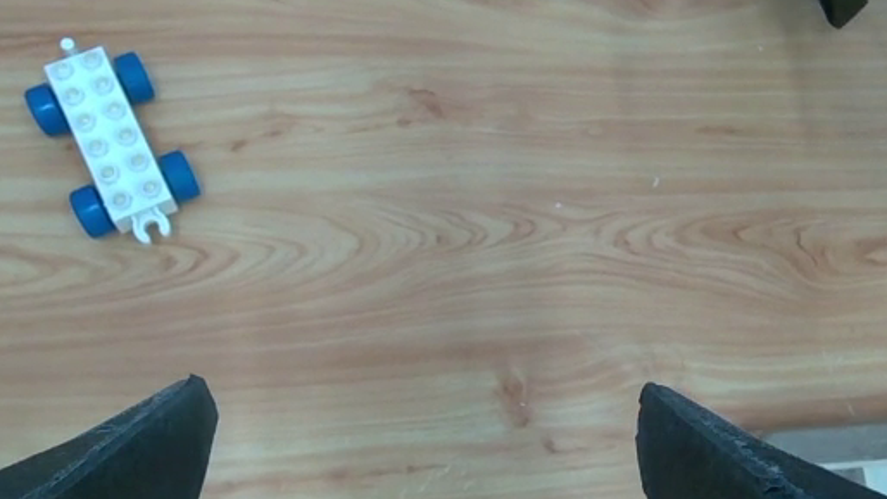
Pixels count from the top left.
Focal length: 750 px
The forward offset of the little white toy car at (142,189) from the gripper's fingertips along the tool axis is 20.7 centimetres.
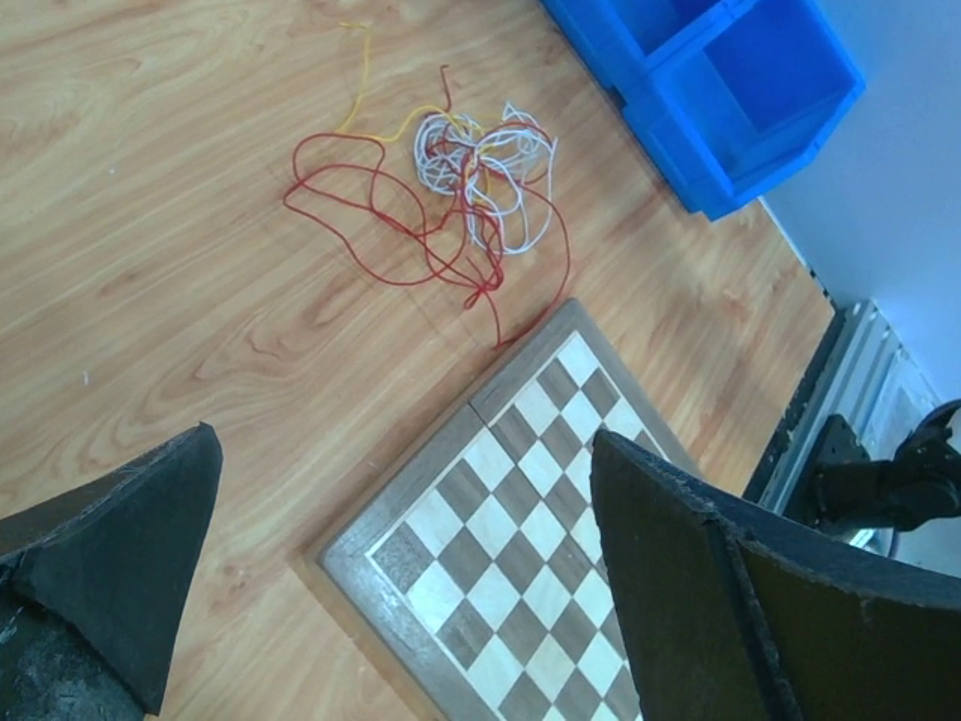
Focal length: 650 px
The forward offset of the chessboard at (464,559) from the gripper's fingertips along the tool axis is 7.9 centimetres.
